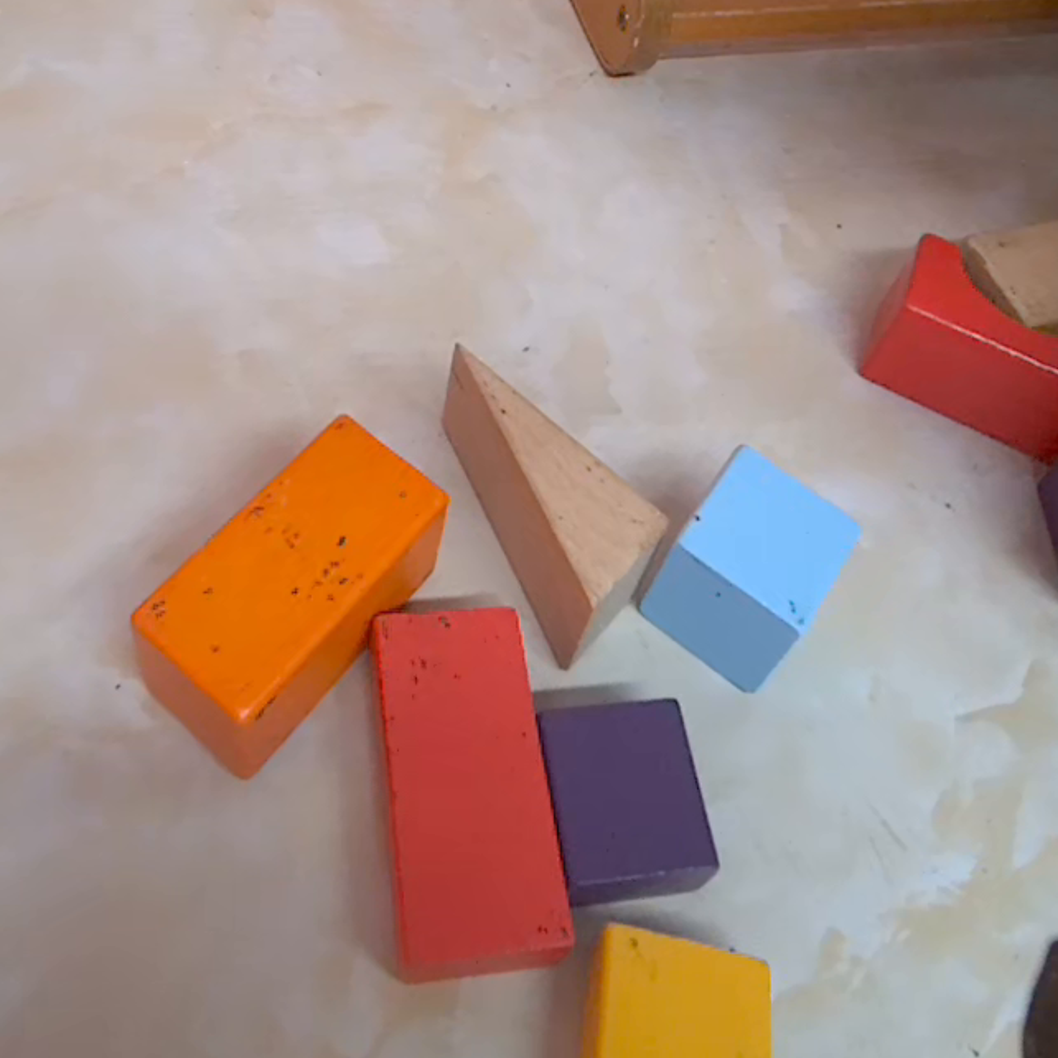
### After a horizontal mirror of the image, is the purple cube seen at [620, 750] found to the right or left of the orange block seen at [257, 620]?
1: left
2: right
1

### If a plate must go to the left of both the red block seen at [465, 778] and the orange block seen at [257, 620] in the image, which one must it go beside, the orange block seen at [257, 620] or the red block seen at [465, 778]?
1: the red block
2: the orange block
2

